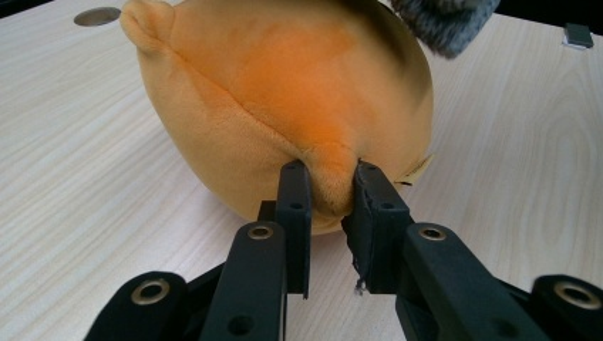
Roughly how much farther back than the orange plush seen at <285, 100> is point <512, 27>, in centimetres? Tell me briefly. 20.9cm.
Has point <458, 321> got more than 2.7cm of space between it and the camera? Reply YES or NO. YES.
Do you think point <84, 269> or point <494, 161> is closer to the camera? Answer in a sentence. Point <84, 269> is closer to the camera.
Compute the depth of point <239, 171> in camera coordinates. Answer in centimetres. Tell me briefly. About 11.4cm.
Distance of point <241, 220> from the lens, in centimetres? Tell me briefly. 17.3cm from the camera.
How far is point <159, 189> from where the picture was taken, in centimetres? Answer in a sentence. It's about 18.7cm away.
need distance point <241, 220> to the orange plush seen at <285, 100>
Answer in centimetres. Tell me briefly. Estimated: 8.3cm.
